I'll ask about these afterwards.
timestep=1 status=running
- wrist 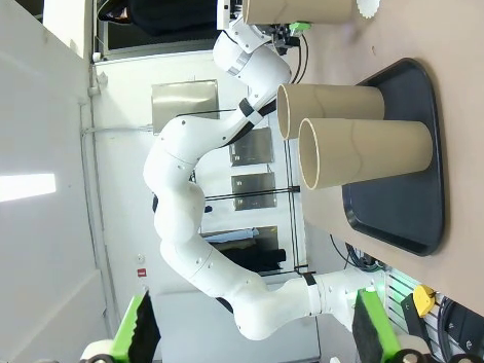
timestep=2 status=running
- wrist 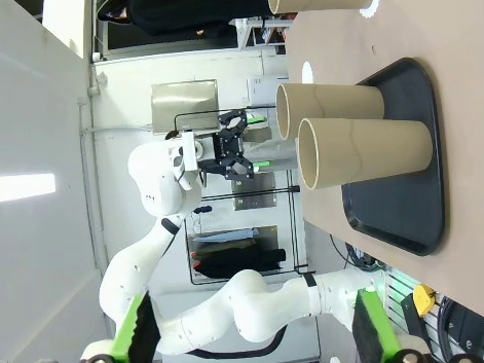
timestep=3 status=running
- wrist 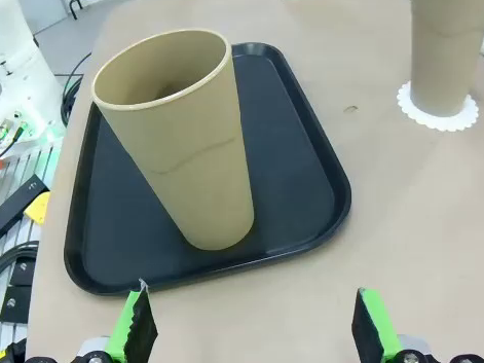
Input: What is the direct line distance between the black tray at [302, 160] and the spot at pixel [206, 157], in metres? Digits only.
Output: 0.15
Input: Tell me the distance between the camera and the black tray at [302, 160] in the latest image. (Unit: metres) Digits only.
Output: 0.35
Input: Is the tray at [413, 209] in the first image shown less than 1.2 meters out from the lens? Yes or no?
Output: Yes
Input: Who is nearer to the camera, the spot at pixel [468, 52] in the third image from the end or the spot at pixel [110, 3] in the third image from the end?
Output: spot at pixel [468, 52] in the third image from the end
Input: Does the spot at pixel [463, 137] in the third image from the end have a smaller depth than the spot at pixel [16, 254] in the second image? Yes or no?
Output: Yes
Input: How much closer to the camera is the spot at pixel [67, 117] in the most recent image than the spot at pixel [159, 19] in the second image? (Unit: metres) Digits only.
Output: 1.70
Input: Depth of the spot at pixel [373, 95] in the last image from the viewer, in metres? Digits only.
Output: 0.40
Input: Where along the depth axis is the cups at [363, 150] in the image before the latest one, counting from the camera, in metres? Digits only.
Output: 0.41
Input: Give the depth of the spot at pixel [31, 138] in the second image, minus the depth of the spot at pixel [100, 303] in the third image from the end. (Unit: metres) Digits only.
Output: -1.28
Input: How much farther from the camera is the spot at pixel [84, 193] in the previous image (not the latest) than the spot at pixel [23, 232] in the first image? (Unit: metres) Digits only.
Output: 1.55
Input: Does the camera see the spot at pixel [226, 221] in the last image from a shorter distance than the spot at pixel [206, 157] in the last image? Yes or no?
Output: No
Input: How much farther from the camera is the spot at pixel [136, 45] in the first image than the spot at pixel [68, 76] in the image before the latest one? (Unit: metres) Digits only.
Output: 0.88
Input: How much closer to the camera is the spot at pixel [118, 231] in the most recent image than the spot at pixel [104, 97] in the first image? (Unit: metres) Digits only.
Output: 4.22
